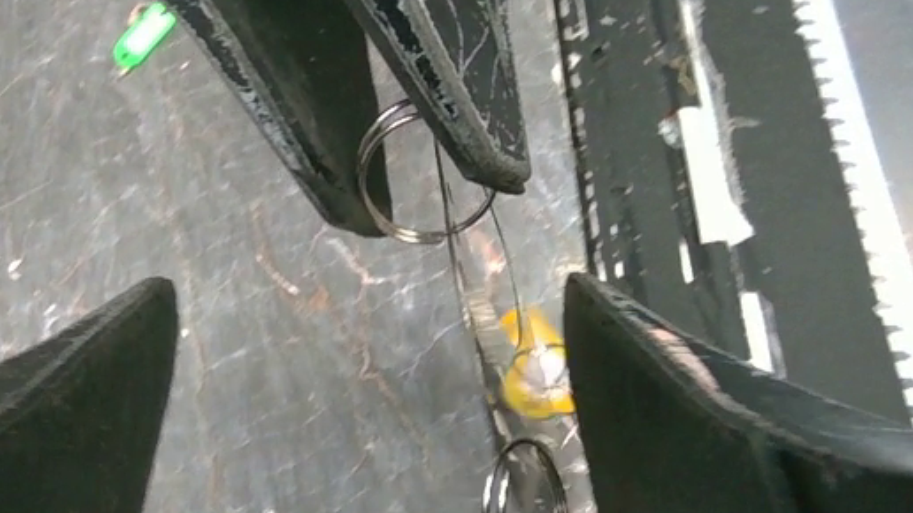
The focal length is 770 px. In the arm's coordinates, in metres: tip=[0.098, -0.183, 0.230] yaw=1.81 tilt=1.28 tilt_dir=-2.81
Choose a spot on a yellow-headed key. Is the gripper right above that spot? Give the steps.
Yellow-headed key: at (535, 367)
Where the gripper would land: (520, 415)
Offset right in the picture ≈ 0.008 m
Offset up in the picture ≈ 0.021 m
Picture right, in the arm's axes = (cos(yaw), sin(yaw)) = (cos(1.81), sin(1.81)) = (-0.237, 0.972)
Picture up, in the arm's axes = (-sin(yaw), cos(yaw)) = (-0.972, -0.237)
Move = offset right * picture right + offset up * picture up = 0.008 * (-0.237, 0.972) + 0.021 * (-0.972, -0.237) = (-0.022, 0.003) m
Goal = tip + move = (0.098, -0.183) + (-0.022, 0.003) = (0.076, -0.180) m
Distance to move = sqrt((-0.022)^2 + 0.003^2) = 0.022 m
Lined up (within 0.02 m)? 0.022 >= 0.02, so no
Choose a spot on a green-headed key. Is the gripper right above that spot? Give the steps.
Green-headed key: at (144, 38)
Where the gripper would land: (520, 415)
Offset right in the picture ≈ -0.218 m
Offset up in the picture ≈ 0.242 m
Picture right, in the arm's axes = (cos(yaw), sin(yaw)) = (cos(1.81), sin(1.81)) = (-0.237, 0.972)
Picture up, in the arm's axes = (-sin(yaw), cos(yaw)) = (-0.972, -0.237)
Move = offset right * picture right + offset up * picture up = -0.218 * (-0.237, 0.972) + 0.242 * (-0.972, -0.237) = (-0.184, -0.269) m
Goal = tip + move = (0.098, -0.183) + (-0.184, -0.269) = (-0.086, -0.452) m
Distance to move = sqrt((-0.184)^2 + (-0.269)^2) = 0.326 m
Lined up (within 0.02 m)? 0.326 >= 0.02, so no
